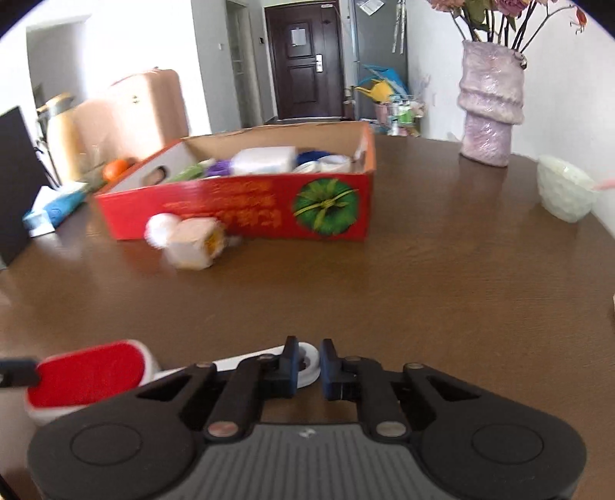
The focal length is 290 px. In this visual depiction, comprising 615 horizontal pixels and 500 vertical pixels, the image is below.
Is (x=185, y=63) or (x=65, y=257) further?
(x=185, y=63)

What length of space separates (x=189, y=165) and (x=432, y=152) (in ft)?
1.462

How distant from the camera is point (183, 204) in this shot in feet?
0.861

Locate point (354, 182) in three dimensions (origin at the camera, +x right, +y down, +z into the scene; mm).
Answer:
(37, -78, 222)

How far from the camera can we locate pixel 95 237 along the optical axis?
34.0 centimetres

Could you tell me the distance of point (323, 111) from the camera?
415.1cm

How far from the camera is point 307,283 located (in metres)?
0.230

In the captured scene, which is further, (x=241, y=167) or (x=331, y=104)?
(x=331, y=104)

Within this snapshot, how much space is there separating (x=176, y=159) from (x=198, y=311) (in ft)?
1.082

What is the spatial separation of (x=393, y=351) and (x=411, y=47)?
2.931 meters

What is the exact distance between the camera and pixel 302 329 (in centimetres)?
19.7

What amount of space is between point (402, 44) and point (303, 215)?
2978 mm

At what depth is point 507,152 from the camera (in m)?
0.409

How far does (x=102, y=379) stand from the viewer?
134 millimetres

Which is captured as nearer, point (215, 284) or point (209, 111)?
point (215, 284)

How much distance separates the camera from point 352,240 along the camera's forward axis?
26.7 cm

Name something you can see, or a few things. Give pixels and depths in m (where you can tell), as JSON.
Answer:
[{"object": "red cardboard box", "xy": [238, 204], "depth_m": 0.254}, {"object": "tissue pack", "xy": [57, 207]}, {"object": "pale bowl", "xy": [564, 188]}, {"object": "vase", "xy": [491, 112], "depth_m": 0.358}, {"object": "white cap", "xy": [162, 230], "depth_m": 0.265}]

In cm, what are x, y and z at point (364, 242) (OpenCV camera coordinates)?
(5.2, -3.4, 26.5)
